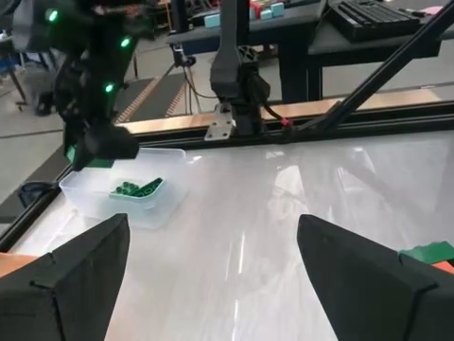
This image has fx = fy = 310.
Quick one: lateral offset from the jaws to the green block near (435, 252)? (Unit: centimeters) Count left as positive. -22.2
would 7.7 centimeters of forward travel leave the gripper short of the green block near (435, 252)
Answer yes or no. yes
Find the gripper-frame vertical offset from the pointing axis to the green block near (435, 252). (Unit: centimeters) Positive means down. 11.1
